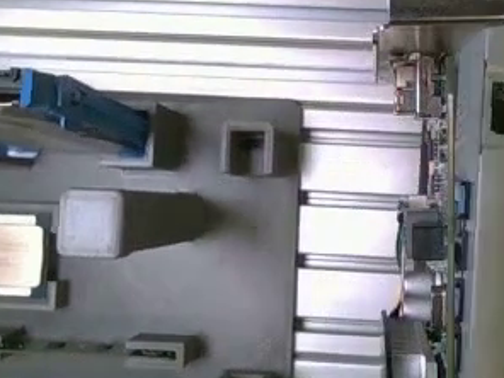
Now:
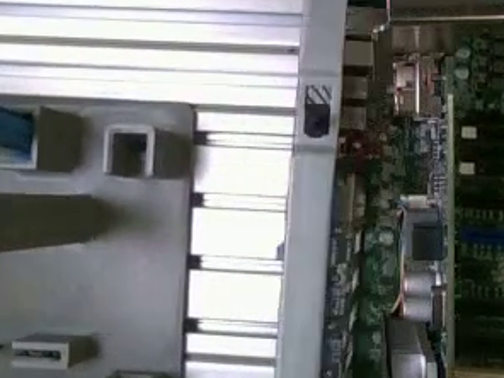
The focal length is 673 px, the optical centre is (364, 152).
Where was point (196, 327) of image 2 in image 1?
[304, 326]
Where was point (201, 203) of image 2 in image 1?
[307, 201]
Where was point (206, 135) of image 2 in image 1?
[311, 132]
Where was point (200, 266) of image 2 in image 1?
[306, 264]
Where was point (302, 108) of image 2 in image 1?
[487, 105]
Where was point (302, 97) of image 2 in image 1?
[487, 95]
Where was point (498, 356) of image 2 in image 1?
out of view
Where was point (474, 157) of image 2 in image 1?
out of view
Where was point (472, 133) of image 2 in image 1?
out of view
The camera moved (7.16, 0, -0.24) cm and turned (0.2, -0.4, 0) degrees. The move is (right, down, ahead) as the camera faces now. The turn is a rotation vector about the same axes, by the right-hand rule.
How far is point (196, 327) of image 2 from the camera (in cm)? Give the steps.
In image 1: (304, 326)
Lens distortion: small
With the camera's turn undone = (304, 326) rotated by (-0.2, 0.4, 0) degrees = (309, 328)
Shift in x = 309 − 196 = 113 px
Pixels from centre = 309 − 364 = -55 px
Depth = (focal length × move right − pixels from centre × move ahead) ÷ shift = (673 × 7.16 − (-55) × (-0.24)) ÷ 113 = (4818.68 − 13.2) ÷ 113 = 4805.48 ÷ 113 = 42.5 cm
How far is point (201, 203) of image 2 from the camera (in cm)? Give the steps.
In image 1: (307, 201)
Lens distortion: small
With the camera's turn undone = (307, 201) rotated by (-0.2, 0.4, 0) degrees = (312, 203)
Shift in x = 312 − 201 = 111 px
Pixels from centre = 312 − 364 = -52 px
Depth = (focal length × move right − pixels from centre × move ahead) ÷ shift = (673 × 7.16 − (-52) × (-0.24)) ÷ 111 = (4818.68 − 12.48) ÷ 111 = 4806.2 ÷ 111 = 43.3 cm
